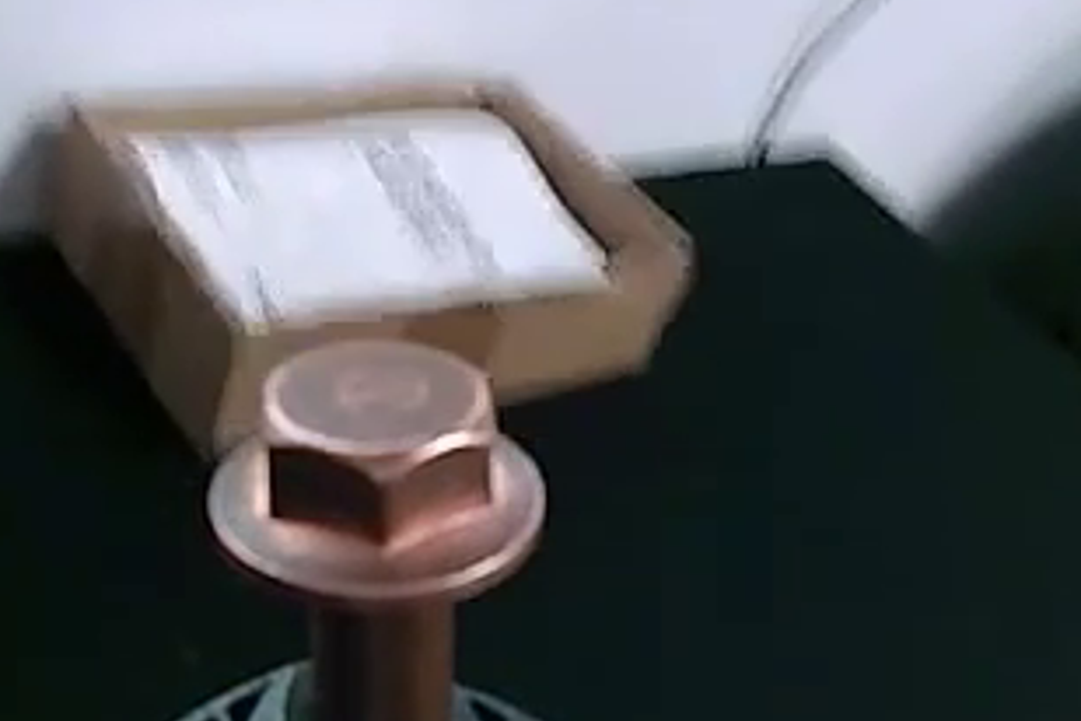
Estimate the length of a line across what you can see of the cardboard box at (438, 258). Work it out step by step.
Physical size: about 20.9 cm
Endpoints: (82, 282), (686, 242)
Size in the image = sqrt((686 - 82)^2 + (282 - 242)^2) = 605 px
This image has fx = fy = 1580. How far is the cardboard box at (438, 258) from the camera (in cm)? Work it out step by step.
Distance = focal length * physical size / size in the image = 1580 * 20.9 / 605 = 54.6 cm
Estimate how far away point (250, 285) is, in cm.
48.5
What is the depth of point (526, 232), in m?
0.559
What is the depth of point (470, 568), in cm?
10.4
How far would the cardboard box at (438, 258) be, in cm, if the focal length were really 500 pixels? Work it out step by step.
Distance = focal length * physical size / size in the image = 500 * 20.9 / 605 = 17.3 cm
